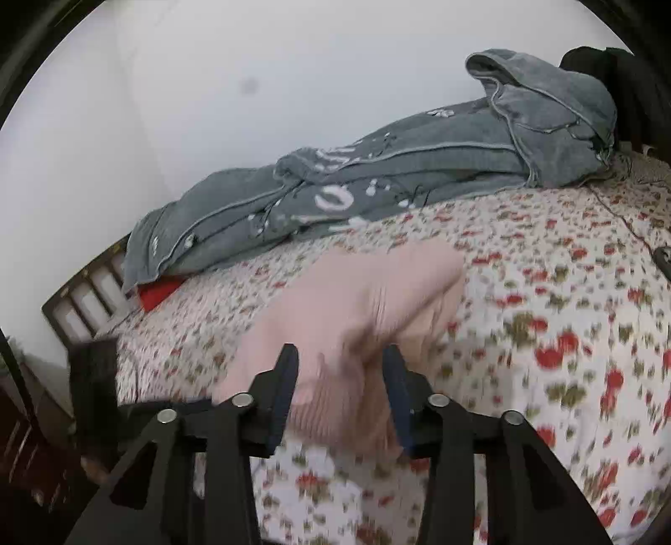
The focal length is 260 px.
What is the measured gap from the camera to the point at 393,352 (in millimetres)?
108

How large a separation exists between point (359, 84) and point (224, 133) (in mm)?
623

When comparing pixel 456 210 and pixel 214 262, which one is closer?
pixel 456 210

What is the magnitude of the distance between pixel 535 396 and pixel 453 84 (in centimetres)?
90.0

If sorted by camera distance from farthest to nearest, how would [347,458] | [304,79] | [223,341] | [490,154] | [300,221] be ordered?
1. [304,79]
2. [300,221]
3. [490,154]
4. [223,341]
5. [347,458]

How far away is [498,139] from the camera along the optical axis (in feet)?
1.340

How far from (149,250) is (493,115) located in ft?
4.008

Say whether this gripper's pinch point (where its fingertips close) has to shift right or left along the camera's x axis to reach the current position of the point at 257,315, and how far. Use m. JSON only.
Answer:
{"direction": "left", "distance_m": 0.139}

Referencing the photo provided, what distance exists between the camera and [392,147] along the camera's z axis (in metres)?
0.540

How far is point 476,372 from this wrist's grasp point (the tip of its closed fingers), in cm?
10.9

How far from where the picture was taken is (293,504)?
0.158 m

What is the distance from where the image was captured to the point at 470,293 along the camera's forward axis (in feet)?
0.775

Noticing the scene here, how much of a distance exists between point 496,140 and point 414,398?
1.858 feet

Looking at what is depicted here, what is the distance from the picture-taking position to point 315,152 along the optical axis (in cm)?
74.7

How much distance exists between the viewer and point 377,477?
147mm

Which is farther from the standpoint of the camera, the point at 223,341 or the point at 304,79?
the point at 304,79

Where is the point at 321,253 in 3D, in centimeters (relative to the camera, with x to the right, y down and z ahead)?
(-4.3, -7.2, 57.2)

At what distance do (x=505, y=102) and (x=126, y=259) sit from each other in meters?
1.405

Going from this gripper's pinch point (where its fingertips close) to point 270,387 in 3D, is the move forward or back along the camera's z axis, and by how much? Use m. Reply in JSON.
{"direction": "back", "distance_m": 0.045}

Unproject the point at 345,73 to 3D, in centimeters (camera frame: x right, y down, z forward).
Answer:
(1.6, -73.4, 67.5)

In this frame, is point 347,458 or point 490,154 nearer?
point 347,458

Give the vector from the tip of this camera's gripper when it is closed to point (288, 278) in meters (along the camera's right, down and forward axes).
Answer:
(-0.105, -0.051, 0.384)

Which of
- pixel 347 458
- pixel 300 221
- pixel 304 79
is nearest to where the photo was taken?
pixel 347 458

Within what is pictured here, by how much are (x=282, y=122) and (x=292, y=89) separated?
0.140 meters

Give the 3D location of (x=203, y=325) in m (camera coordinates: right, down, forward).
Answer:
(-0.281, 0.081, 0.475)

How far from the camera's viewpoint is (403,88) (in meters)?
0.656

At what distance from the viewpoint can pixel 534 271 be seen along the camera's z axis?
0.220 meters
